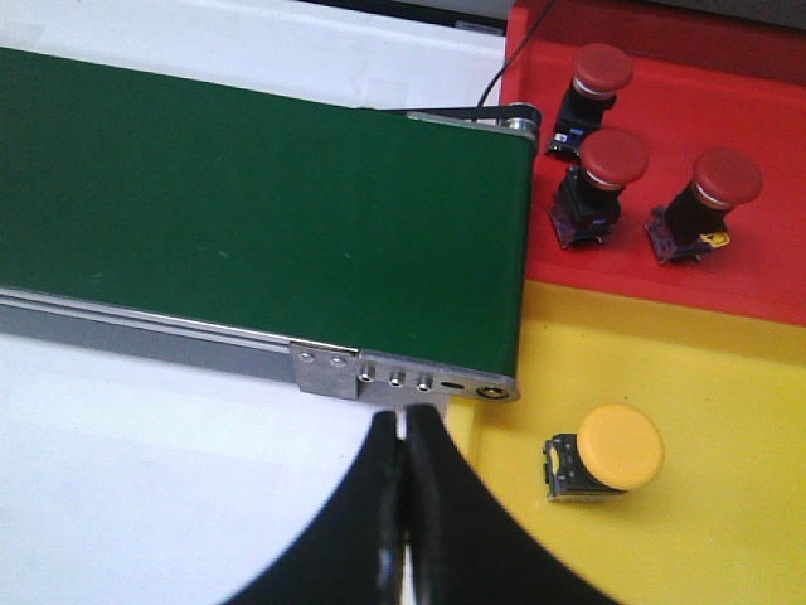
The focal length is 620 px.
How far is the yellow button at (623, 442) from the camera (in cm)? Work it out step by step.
Physical size ≈ 3.7 cm
Opposite edges: (592, 474), (648, 418)
Size in the image = √((648 − 592)² + (474 − 418)²) = 79 px
Distance from the camera = focal length × physical size ÷ size in the image = 620 × 3.7 ÷ 79 = 29.0 cm
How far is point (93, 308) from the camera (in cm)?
30.1
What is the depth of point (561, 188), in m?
0.40
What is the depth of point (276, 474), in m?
0.34
